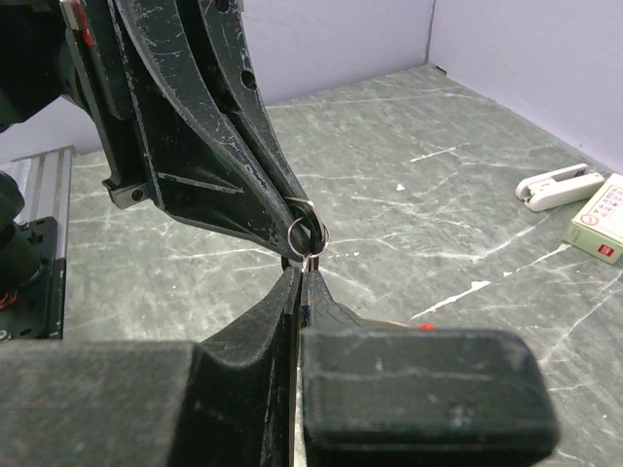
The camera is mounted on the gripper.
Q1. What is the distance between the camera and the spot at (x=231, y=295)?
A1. Roughly 41.6 centimeters.

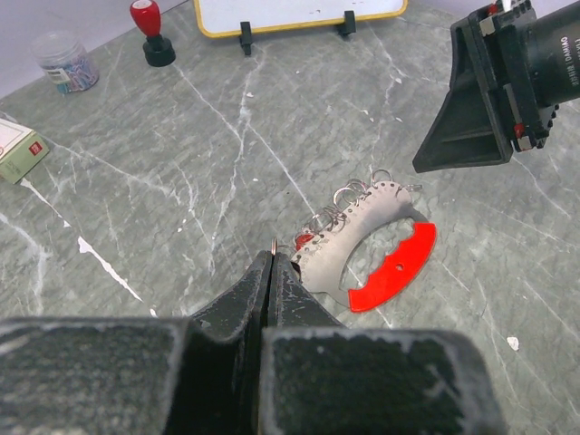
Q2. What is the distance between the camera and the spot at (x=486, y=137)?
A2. Roughly 25.7 centimeters.

